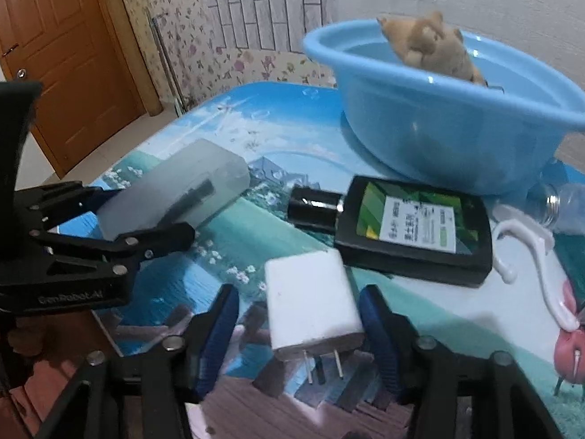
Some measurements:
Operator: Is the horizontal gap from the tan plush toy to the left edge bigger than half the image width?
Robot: Yes
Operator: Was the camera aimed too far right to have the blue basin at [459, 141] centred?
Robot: No
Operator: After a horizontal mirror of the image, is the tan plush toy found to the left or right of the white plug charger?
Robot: Left
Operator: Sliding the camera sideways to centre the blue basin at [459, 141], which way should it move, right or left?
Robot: Right
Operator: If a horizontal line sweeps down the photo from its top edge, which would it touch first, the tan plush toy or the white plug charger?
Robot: The tan plush toy
